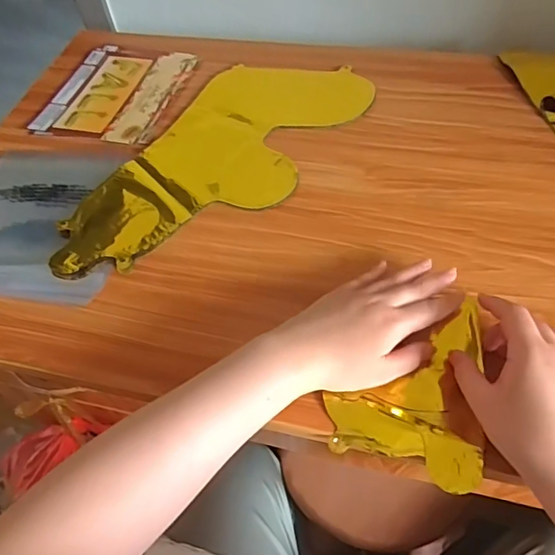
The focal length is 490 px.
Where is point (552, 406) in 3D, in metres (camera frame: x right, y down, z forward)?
(0.184, 0.086, 0.331)

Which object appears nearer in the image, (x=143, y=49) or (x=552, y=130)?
(x=552, y=130)

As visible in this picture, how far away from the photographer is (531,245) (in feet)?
1.59

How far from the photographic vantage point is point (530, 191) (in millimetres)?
521

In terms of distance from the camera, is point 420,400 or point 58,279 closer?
point 420,400

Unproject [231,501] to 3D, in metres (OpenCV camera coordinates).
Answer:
(-0.053, 0.262, 0.580)

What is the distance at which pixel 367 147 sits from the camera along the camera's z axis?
1.913 feet

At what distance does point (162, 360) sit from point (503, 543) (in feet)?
1.48

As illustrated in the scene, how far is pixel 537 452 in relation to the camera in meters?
0.33

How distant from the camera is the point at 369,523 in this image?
61.9cm

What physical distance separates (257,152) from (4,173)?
0.31 metres

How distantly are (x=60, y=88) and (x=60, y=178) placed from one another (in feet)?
0.59

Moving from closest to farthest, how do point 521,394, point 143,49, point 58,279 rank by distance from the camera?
point 521,394, point 58,279, point 143,49

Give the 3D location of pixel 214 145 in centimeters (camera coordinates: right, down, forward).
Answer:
(-7.6, -15.9, 59.5)

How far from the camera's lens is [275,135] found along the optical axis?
60.3 centimetres

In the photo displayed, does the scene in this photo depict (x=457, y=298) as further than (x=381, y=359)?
Yes

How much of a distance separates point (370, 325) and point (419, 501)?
0.34m

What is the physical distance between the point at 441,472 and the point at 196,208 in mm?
356

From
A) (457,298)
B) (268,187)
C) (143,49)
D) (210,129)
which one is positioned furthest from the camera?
(143,49)

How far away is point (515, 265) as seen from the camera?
1.562 feet

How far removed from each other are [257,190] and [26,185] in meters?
0.28

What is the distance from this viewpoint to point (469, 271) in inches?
18.81

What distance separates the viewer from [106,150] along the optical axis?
0.61m
